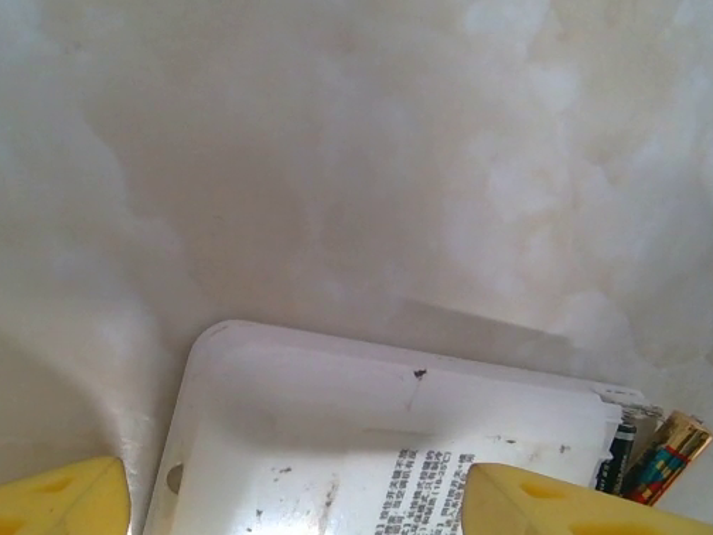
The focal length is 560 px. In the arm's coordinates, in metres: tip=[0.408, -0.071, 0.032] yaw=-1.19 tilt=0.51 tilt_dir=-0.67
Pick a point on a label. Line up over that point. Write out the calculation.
Label: at (416, 531)
Where the gripper would land: (296, 488)
Error right in the image ≈ 0.025 m
Error up in the image ≈ -0.014 m
Image right, in the arm's axes = (cos(yaw), sin(yaw)) = (cos(-1.19), sin(-1.19)) = (0.372, -0.928)
Image up, in the arm's axes = (-sin(yaw), cos(yaw)) = (0.928, 0.372)
Move = error right × image right + error up × image up = 0.025 × (0.372, -0.928) + (-0.014) × (0.928, 0.372) = (-0.004, -0.028) m
Target = tip + move = (0.408, -0.071) + (-0.004, -0.028) = (0.404, -0.099) m
Length of the move = √((-0.004)² + (-0.028)²) = 0.028 m
Already lined up (within 0.02 m)? 0.028 ≥ 0.02, so no
